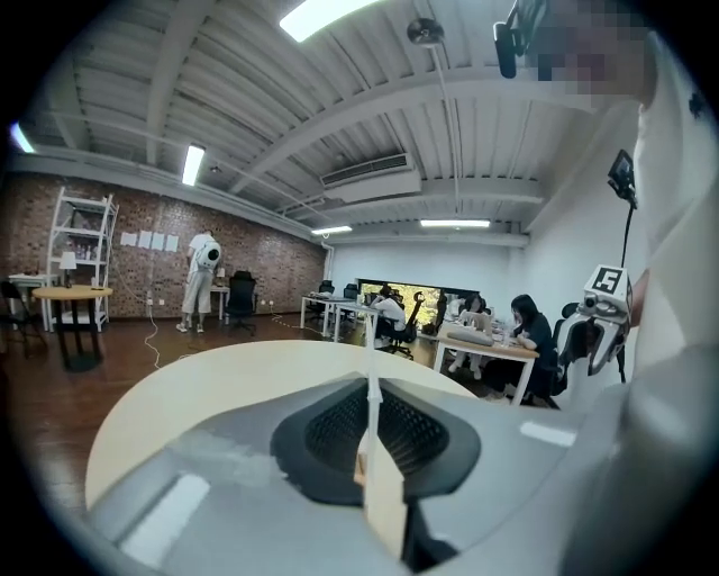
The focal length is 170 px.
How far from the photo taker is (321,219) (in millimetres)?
4078

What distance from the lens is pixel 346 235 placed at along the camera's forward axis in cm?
446.7

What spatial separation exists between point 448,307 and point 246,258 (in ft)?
14.992

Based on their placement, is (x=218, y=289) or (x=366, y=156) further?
(x=218, y=289)

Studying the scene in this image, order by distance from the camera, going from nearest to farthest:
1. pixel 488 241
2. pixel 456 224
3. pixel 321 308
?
pixel 456 224 → pixel 488 241 → pixel 321 308

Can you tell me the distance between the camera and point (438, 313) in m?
3.593

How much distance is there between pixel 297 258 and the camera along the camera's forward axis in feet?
14.807

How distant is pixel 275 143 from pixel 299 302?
153.60 inches

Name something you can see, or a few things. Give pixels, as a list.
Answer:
- card (372, 387)

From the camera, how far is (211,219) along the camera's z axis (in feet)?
8.462

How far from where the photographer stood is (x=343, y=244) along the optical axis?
16.528ft

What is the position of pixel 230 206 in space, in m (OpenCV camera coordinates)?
(-2.697, -1.734, 2.705)

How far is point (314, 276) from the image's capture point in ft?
16.772

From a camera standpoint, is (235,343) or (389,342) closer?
(235,343)

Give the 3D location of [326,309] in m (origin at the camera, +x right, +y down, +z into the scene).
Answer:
(-0.701, 0.338, 3.101)

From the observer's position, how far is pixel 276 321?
3.703m

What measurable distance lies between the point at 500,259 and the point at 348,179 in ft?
11.170

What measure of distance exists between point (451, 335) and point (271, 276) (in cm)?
414.7
